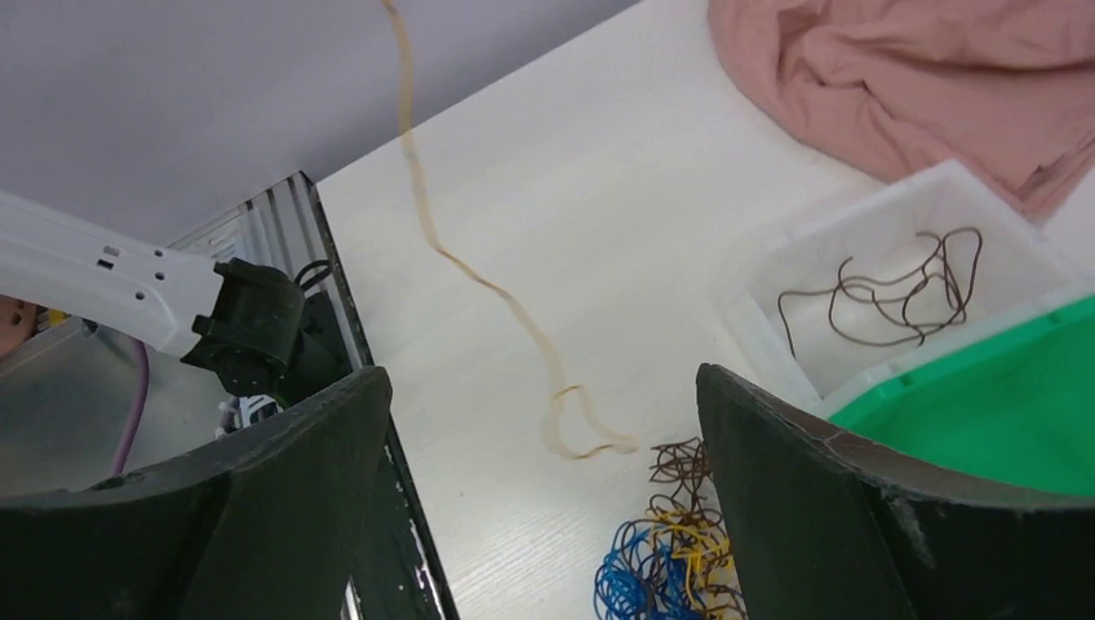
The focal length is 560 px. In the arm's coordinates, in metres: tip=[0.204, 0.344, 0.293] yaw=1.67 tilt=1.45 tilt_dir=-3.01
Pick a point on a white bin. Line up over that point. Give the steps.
White bin: at (940, 200)
Spot straight below the gripper: (649, 545)
Error right in the picture ≈ 0.230 m
Error up in the picture ≈ 0.210 m
Picture right, in the arm's axes = (cos(yaw), sin(yaw)) = (cos(1.67), sin(1.67)) = (-0.099, 0.995)
Picture up, in the arm's axes = (-sin(yaw), cos(yaw)) = (-0.995, -0.099)
Move = error right × picture right + error up × picture up = 0.230 × (-0.099, 0.995) + 0.210 × (-0.995, -0.099) = (-0.232, 0.208) m
New position = tip + move = (0.204, 0.344) + (-0.232, 0.208) = (-0.028, 0.552) m
Distance to move = √((-0.232)² + 0.208²) = 0.312 m
Lined up before moving (within 0.02 m)? 0.312 ≥ 0.02, so no
